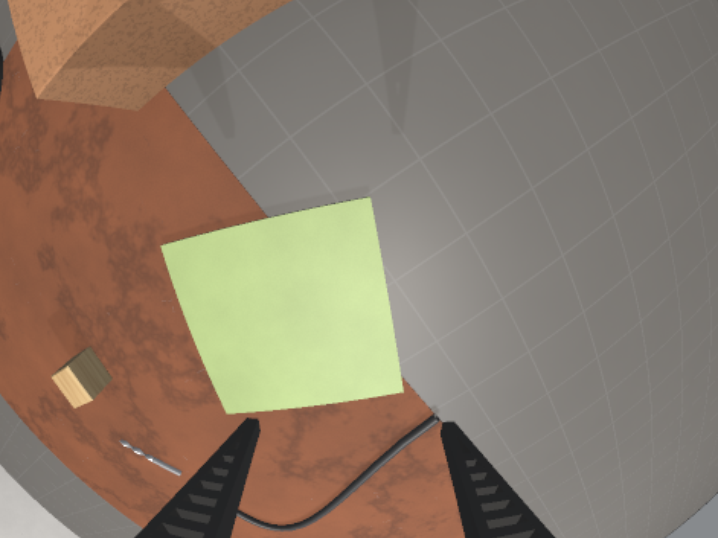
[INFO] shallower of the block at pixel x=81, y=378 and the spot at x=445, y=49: the spot at x=445, y=49
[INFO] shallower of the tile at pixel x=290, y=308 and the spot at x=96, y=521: the tile at pixel x=290, y=308
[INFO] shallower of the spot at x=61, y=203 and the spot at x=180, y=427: the spot at x=61, y=203
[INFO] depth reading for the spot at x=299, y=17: 5.2 inches
